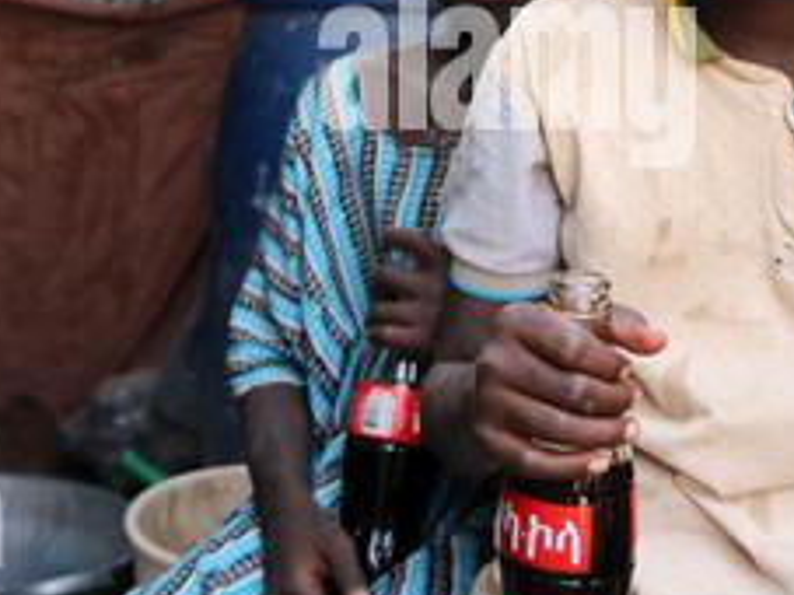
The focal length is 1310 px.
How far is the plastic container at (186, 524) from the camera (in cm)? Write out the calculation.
Edges: (133, 558), (246, 467)
Physical size: about 23.3 cm
Size in pixels = sqrt((246 - 133)^2 + (558 - 467)^2) = 145 px
Depth = focal length * physical size / size in pixels = 1310 * 23.3 / 145 = 210.5 cm
